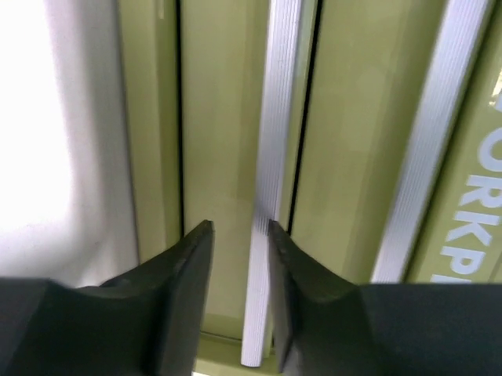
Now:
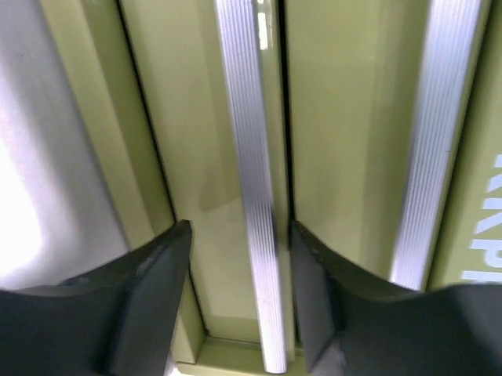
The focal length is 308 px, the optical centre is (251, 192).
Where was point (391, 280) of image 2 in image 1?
[373, 278]
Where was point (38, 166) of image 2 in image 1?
[88, 130]
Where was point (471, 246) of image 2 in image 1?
[441, 252]
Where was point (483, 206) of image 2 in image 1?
[455, 217]
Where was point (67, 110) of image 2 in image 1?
[116, 88]
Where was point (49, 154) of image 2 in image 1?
[97, 122]
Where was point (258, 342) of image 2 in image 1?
[238, 337]
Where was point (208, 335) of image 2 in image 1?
hidden
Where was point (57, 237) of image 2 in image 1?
[88, 198]
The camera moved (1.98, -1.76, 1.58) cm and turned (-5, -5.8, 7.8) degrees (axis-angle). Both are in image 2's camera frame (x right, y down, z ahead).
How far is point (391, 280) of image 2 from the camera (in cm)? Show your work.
In image 1: (373, 278)
Lens distortion: small
With the camera's turn undone = (373, 278) rotated by (5, 5.8, -7.8) degrees = (417, 233)
Parallax in y = 233 − 280 = -47 px
Pixels from centre = 233 − 192 = 41 px
Depth = (focal length × move down − pixels from centre × move ahead) ÷ parallax = (308 × (-1.76) − 41 × 1.58) ÷ (-47) = (-542.08 − 64.78) ÷ (-47) = -606.86 ÷ (-47) = 12.9 cm
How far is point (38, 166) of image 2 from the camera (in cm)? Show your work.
In image 1: (88, 130)
Lens distortion: small
With the camera's turn undone = (88, 130) rotated by (5, 5.8, -7.8) degrees = (115, 125)
Parallax in x = 115 − 38 = 77 px
Pixels from centre = 115 − 251 = -136 px
Depth = (focal length × move right − pixels from centre × move ahead) ÷ parallax = (308 × 1.98 − (-136) × 1.58) ÷ 77 = (609.84 − (-214.88)) ÷ 77 = 824.72 ÷ 77 = 10.7 cm
